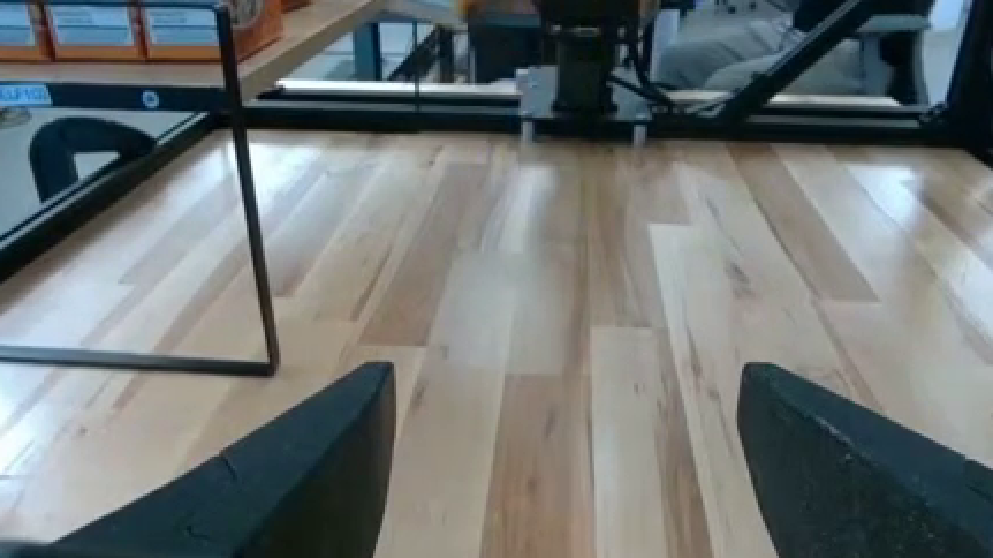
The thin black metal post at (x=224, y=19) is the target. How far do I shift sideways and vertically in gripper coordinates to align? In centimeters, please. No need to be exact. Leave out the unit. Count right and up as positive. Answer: -13, 5
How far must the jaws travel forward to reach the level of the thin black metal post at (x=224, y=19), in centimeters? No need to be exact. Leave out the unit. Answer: 23
